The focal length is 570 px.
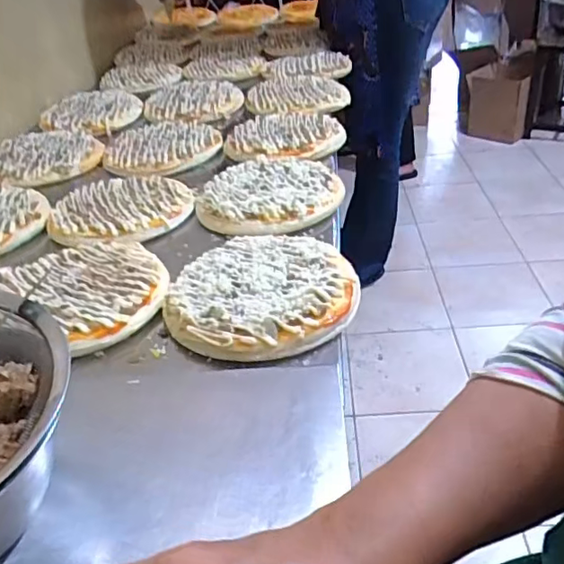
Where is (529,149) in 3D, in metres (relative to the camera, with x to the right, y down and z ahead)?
(1.009, -0.540, 2.308)

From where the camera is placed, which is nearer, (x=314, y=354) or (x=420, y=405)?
(x=314, y=354)

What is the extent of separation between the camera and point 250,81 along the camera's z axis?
1256 mm

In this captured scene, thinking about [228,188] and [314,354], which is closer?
[314,354]

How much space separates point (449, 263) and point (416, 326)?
32.0 centimetres

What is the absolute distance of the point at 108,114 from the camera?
1.10 meters

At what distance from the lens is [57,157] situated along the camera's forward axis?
37.32 inches

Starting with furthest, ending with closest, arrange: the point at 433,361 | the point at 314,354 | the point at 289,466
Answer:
1. the point at 433,361
2. the point at 314,354
3. the point at 289,466

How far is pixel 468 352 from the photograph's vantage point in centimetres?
149.8

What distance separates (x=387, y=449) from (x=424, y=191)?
1.26m

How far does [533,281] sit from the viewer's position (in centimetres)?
166.2

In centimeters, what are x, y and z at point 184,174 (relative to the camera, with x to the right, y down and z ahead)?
(-15.9, -17.5, 92.7)

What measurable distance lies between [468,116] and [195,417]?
7.753 ft

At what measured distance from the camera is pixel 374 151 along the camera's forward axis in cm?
140.8

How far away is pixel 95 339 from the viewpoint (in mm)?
554

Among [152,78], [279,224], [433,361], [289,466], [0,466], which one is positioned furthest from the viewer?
[433,361]

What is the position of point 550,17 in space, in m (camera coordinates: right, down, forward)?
(1.008, -0.991, 2.120)

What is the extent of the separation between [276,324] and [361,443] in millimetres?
863

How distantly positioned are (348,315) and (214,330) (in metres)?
0.13

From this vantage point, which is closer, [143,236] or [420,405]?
[143,236]

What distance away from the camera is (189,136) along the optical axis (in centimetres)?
96.3

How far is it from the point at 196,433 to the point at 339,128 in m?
0.64

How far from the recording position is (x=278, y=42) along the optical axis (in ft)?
4.88
